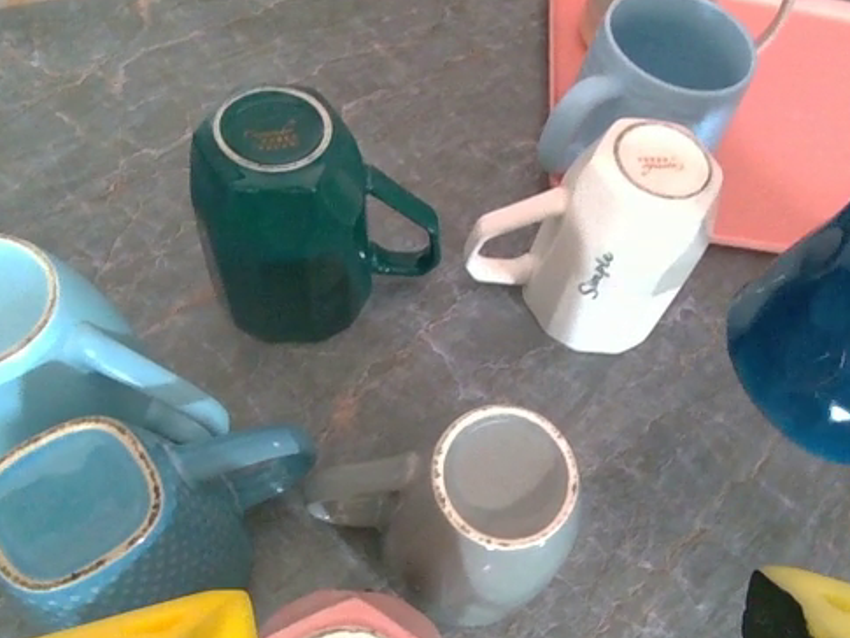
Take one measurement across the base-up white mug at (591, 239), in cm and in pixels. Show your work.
Physical size ~ 12.3 cm
Opposite edges: (535, 315), (677, 126)
Size in pixels = sqrt((677 - 535)**2 + (315 - 126)**2) = 236 px
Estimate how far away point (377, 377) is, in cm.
35.9
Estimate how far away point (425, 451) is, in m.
0.24
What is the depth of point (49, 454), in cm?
21.5
